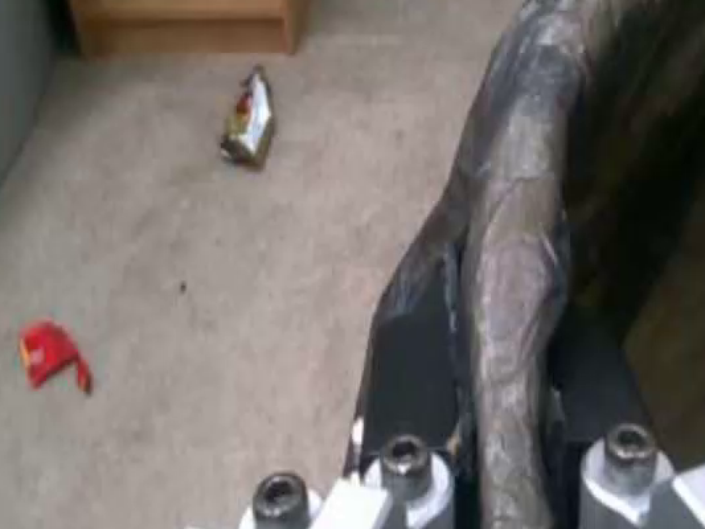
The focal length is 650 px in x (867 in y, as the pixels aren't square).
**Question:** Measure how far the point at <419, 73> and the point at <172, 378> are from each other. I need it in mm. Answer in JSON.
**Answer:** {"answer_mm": 662}

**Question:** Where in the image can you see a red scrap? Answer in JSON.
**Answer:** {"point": [53, 355]}

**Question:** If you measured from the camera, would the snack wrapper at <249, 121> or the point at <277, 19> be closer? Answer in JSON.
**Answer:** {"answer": "snack wrapper at <249, 121>"}

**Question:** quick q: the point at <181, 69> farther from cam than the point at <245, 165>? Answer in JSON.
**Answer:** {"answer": true}

